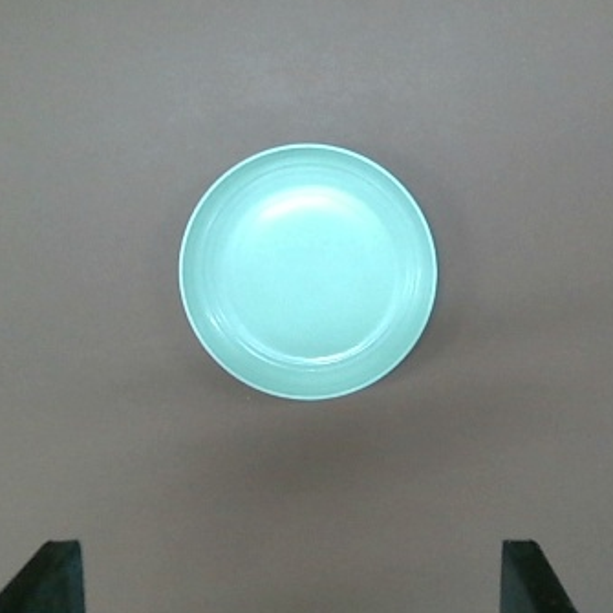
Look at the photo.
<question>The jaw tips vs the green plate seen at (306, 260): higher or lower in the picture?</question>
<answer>Lower.</answer>
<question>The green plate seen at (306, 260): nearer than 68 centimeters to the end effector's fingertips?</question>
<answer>Yes.</answer>
